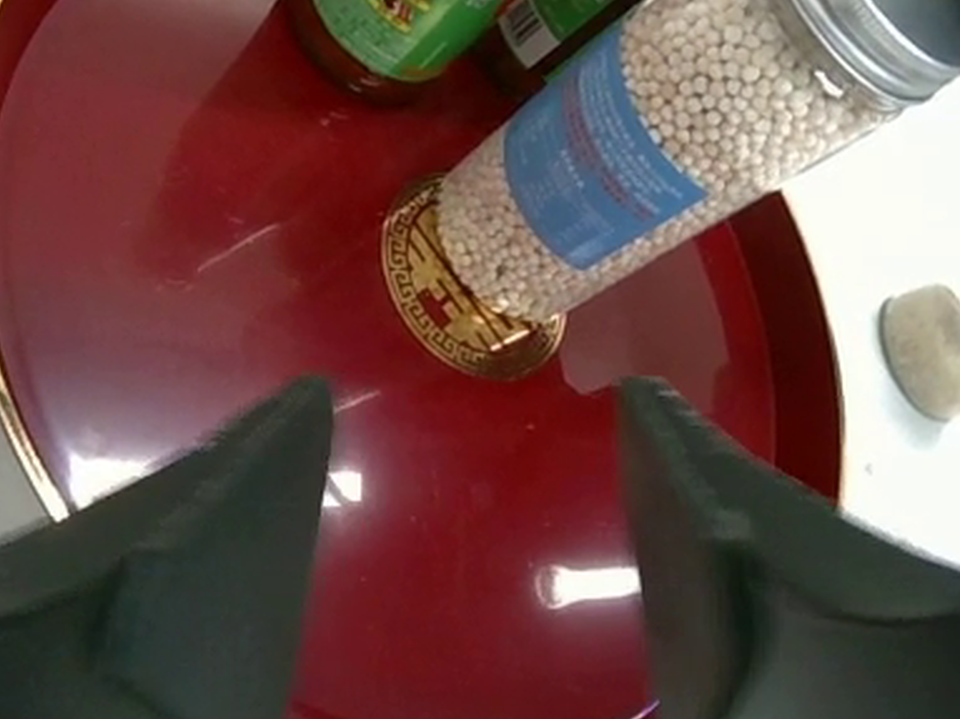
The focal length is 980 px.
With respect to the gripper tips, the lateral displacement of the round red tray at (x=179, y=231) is 7.9 cm left.
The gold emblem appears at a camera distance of 30.0 cm.
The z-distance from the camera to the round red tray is 25.2 cm.
